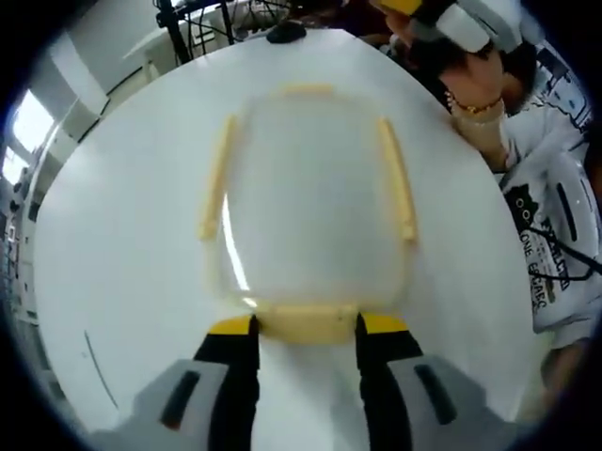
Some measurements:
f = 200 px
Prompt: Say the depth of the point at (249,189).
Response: 5.7 inches

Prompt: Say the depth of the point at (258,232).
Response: 5.3 inches

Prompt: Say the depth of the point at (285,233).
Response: 5.3 inches

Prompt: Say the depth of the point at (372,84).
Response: 7.4 inches

